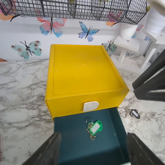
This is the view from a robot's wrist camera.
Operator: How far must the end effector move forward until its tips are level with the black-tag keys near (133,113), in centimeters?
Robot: Approximately 26.7 centimeters.
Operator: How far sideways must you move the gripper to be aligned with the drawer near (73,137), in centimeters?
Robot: Left by 5.5 centimeters.
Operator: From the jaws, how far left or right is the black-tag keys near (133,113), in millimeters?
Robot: Right by 191 millimeters.
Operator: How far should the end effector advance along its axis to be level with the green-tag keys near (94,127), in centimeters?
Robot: Approximately 13.6 centimeters.
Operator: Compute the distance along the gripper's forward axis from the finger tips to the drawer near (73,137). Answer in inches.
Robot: Approximately 4.4 inches.
